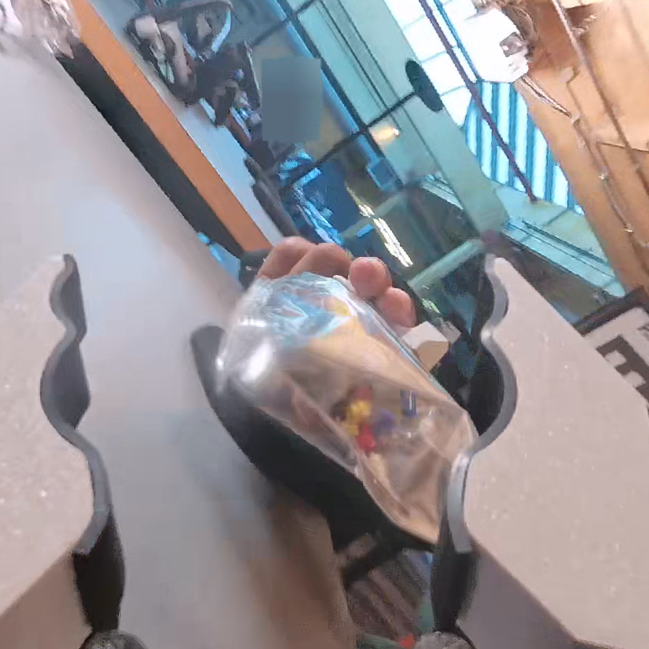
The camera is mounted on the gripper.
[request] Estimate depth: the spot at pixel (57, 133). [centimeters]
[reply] 49.9
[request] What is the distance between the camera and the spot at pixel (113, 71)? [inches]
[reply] 26.8
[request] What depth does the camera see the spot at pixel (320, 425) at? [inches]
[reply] 6.2
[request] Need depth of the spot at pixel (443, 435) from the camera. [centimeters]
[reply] 19.2
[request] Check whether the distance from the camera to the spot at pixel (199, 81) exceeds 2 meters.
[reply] No
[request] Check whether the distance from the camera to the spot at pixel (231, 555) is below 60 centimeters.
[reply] Yes
